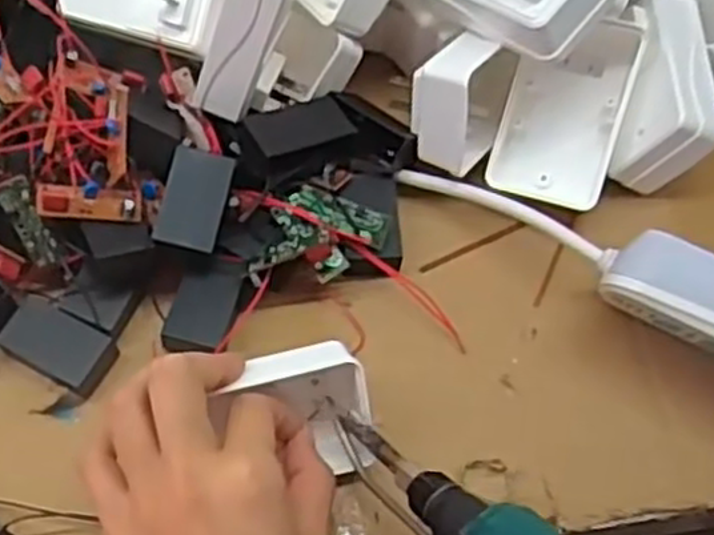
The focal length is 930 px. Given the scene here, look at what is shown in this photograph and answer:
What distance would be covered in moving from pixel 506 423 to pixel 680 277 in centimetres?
9.9

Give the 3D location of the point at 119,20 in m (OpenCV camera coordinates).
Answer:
(-0.120, -0.123, 0.479)

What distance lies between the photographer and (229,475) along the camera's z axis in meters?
0.32

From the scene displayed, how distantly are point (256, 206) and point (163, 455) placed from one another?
15.3cm

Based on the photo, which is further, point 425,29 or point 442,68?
point 425,29

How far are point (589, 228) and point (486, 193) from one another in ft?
0.20

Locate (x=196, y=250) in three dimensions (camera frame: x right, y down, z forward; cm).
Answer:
(-7.4, -0.7, 42.6)

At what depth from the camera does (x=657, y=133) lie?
0.46 m

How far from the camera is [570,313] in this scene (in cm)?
46.2

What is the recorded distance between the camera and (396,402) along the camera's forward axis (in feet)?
1.43

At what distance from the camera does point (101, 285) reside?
440 millimetres

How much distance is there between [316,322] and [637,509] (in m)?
0.17

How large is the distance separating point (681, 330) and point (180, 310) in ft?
0.75

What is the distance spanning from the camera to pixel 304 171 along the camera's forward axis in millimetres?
455

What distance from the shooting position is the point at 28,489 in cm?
40.0

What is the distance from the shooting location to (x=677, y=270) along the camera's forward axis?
1.344 feet

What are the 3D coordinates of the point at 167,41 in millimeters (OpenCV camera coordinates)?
(-94, -110, 468)

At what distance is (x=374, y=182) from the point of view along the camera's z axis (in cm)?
47.7

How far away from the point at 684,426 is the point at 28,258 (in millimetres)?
315
